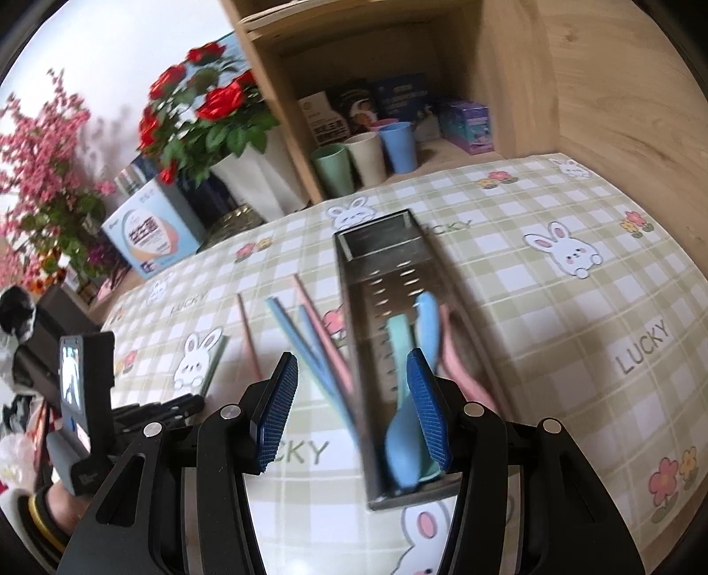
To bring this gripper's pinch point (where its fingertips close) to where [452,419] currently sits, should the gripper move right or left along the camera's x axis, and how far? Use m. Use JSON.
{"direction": "right", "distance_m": 0.030}

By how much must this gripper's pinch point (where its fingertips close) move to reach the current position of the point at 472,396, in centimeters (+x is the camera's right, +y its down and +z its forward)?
(8.1, 3.1, 3.0)

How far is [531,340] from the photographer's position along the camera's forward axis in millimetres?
190

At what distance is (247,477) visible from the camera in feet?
0.600

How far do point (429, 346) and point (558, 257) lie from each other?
193 millimetres

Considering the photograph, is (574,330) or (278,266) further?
(278,266)

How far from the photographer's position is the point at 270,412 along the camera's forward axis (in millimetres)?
80

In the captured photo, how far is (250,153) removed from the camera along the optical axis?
0.414 metres

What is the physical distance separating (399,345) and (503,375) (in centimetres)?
8.8

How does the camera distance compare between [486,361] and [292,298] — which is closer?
[486,361]

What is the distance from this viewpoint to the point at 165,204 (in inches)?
21.25

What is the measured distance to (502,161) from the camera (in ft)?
1.390

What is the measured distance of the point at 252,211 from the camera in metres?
0.687

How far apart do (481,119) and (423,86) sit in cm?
21.5

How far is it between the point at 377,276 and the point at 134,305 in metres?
0.598

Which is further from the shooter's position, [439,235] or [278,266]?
[278,266]

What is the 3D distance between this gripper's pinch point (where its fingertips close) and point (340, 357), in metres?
0.117

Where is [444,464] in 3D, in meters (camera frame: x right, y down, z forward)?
(0.027, 0.048, 0.063)

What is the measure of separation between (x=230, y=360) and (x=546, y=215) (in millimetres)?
437

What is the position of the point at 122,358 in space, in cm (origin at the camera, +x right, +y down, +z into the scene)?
(-43.5, 12.5, 37.9)

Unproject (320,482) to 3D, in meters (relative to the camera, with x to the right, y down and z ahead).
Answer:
(-0.021, 0.141, 0.169)

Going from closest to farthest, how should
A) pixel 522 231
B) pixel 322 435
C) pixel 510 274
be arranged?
1. pixel 322 435
2. pixel 510 274
3. pixel 522 231

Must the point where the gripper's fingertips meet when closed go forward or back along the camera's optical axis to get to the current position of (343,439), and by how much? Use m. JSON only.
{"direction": "forward", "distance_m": 0.060}

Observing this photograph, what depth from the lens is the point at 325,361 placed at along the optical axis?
247 mm

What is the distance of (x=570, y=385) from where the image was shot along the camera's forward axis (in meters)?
0.150

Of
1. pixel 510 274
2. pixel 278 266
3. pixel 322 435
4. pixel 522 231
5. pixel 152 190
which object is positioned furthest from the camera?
pixel 152 190

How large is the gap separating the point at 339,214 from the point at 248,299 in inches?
7.95
